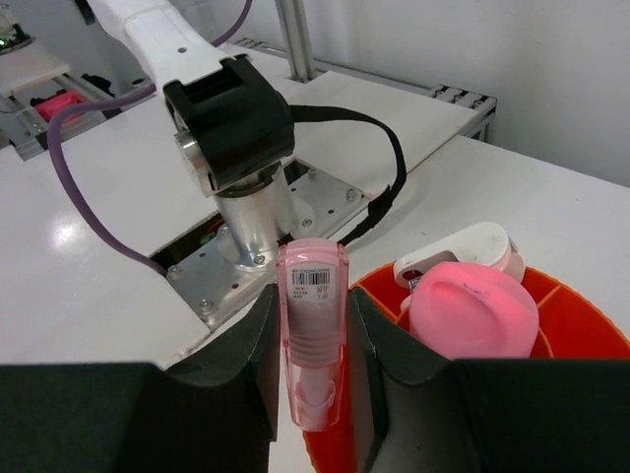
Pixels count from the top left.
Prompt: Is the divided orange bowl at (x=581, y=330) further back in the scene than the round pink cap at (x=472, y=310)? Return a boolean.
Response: True

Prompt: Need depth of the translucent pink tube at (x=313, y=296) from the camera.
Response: Approx. 135 millimeters.

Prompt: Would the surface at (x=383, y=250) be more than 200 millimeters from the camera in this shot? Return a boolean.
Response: True

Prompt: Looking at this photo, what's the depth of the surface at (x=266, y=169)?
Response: Approx. 315 millimeters.

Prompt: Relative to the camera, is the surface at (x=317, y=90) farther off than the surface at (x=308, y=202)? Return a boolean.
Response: True

